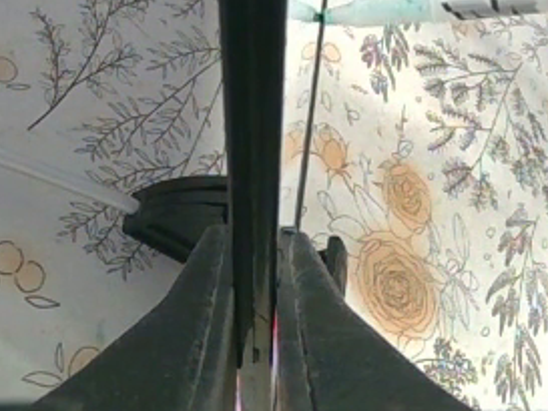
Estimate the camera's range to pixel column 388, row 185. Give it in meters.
Pixel column 388, row 185 sits about 0.337 m away.
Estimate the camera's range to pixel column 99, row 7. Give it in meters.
Pixel column 99, row 7 sits about 0.282 m away.
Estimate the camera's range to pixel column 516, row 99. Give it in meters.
Pixel column 516, row 99 sits about 0.424 m away.
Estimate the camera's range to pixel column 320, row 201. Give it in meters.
Pixel column 320, row 201 sits about 0.311 m away.
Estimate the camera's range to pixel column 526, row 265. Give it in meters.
Pixel column 526, row 265 sits about 0.373 m away.
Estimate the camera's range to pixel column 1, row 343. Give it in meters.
Pixel column 1, row 343 sits about 0.220 m away.
